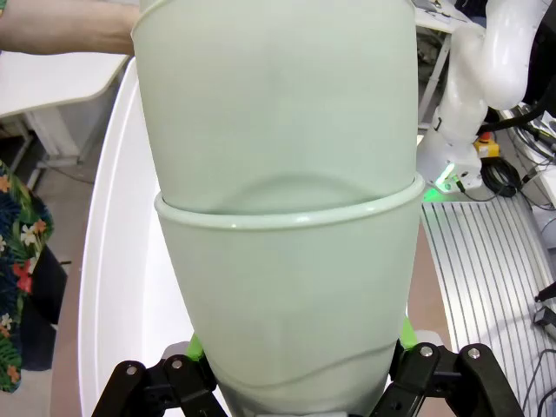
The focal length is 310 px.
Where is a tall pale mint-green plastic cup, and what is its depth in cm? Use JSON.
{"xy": [296, 297], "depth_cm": 7.1}
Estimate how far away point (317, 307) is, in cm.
7.2
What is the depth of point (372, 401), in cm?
10.1
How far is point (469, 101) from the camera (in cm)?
55.5
